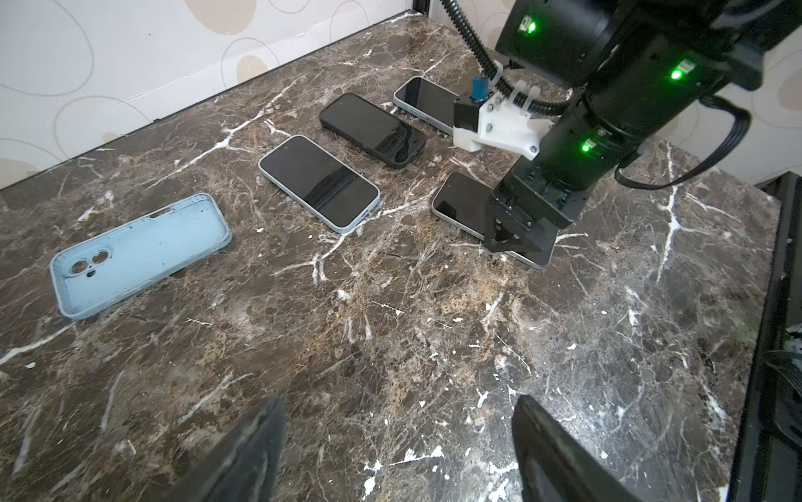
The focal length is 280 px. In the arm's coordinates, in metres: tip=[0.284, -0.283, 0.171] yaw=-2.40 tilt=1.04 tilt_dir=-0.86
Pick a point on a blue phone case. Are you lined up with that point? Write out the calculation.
Blue phone case: at (139, 252)
Going straight down, the gripper lands at: (383, 432)
Offset right in the picture ~ -0.255 m
Offset up in the picture ~ 0.149 m
Picture right, in the arm's axes = (cos(yaw), sin(yaw)) = (cos(-2.40), sin(-2.40)) = (-0.737, -0.675)
Picture up, in the arm's axes = (-sin(yaw), cos(yaw)) = (0.675, -0.737)
Move = offset right * picture right + offset up * picture up = -0.255 * (-0.737, -0.675) + 0.149 * (0.675, -0.737) = (0.289, 0.062) m
New position = tip + move = (0.284, -0.283) + (0.289, 0.062) = (0.573, -0.221) m
Distance to move = sqrt(0.289**2 + 0.062**2) = 0.296 m
Lined up (within 0.02 m)? 0.296 >= 0.02, so no
